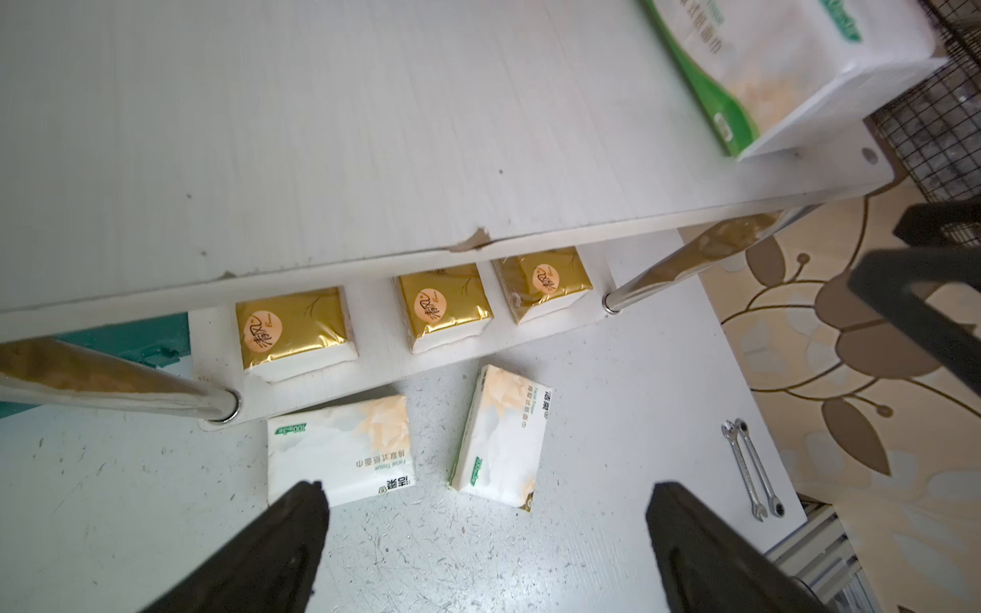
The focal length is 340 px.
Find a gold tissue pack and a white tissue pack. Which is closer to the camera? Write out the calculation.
Gold tissue pack: pixel (447, 313), depth: about 32.3 cm
White tissue pack: pixel (495, 471), depth: about 37.4 cm
Comparison: 32.3 < 37.4
Closer to the camera: gold tissue pack
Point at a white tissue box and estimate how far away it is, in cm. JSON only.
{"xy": [345, 448], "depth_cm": 33.8}
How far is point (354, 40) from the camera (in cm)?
12.9
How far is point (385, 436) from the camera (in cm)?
35.3
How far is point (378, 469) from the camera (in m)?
0.342
